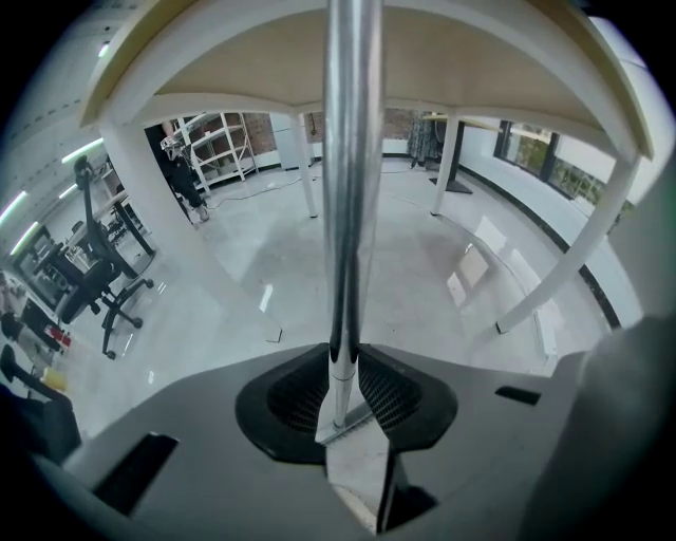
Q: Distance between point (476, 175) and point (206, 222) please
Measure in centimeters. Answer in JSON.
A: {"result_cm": 360.6}
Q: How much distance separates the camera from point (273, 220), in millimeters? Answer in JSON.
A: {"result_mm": 1109}
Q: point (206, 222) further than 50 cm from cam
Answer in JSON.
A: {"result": true}
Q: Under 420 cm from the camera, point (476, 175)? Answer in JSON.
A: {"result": true}
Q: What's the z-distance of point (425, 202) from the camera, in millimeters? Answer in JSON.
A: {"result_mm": 1149}
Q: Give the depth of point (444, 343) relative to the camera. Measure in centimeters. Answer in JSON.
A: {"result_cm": 45.0}
